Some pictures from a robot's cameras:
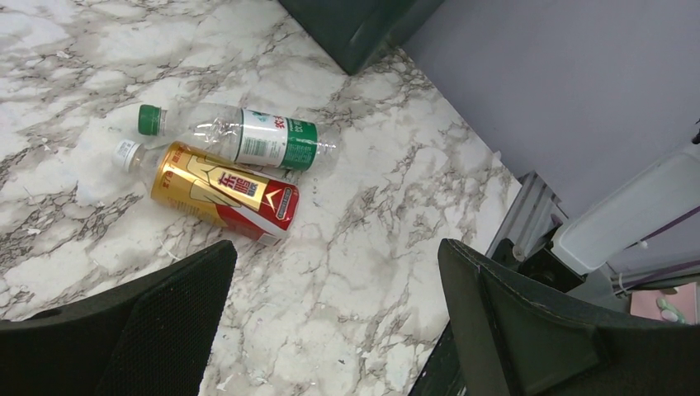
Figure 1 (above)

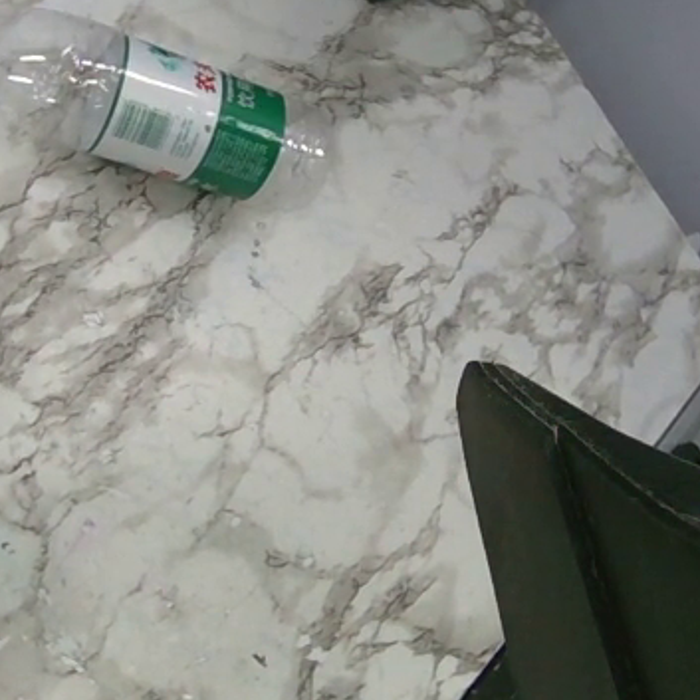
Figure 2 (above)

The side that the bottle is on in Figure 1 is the left.
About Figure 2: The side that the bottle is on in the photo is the left.
